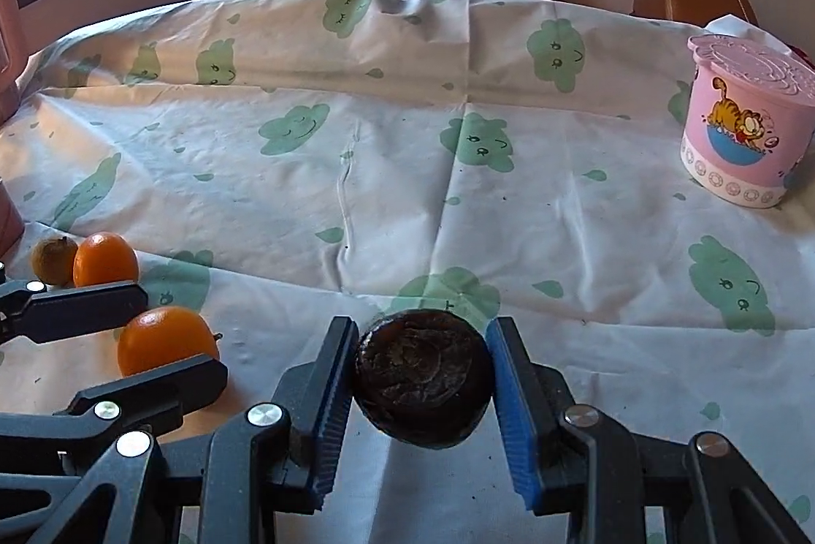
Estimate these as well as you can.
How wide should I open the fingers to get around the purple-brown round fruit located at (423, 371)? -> 34 millimeters.
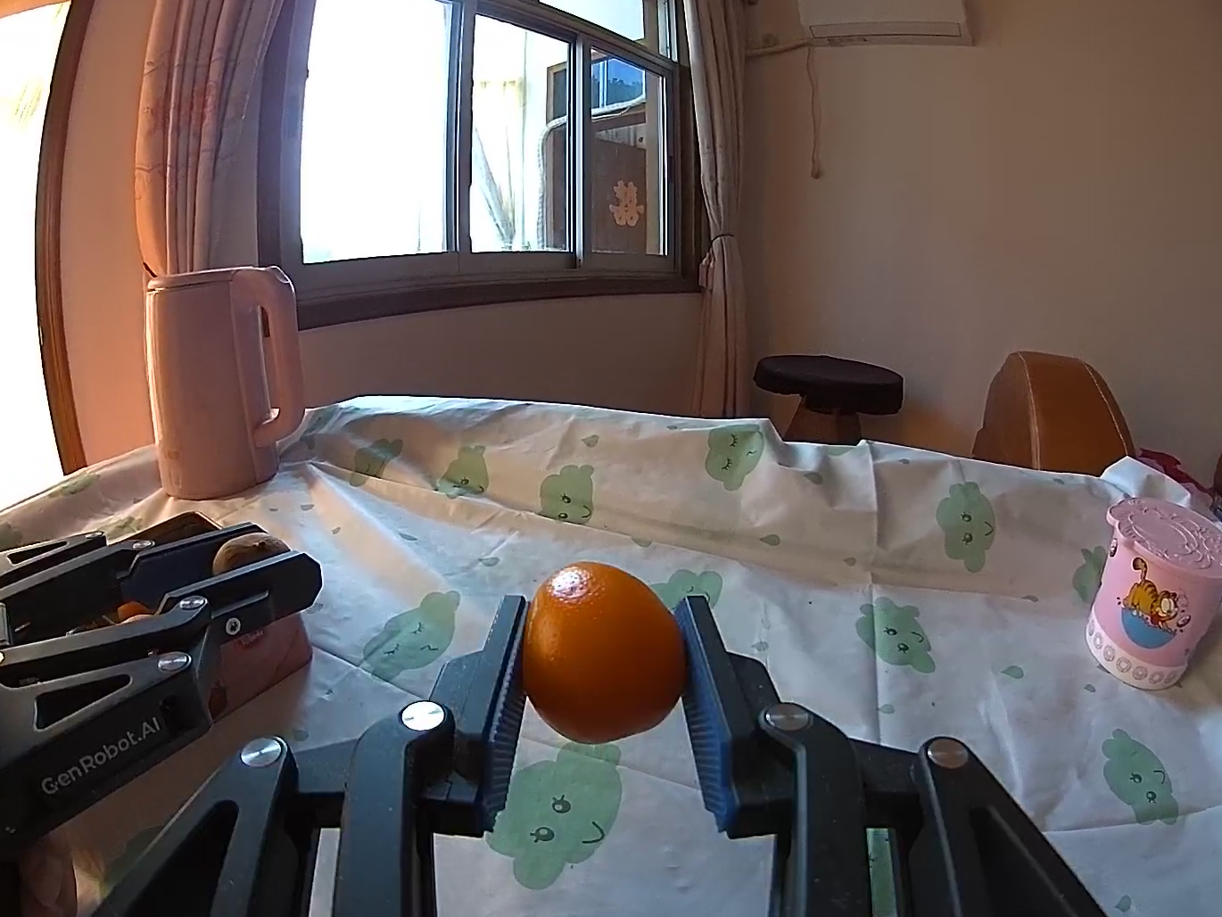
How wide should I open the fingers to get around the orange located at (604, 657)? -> 31 millimeters.
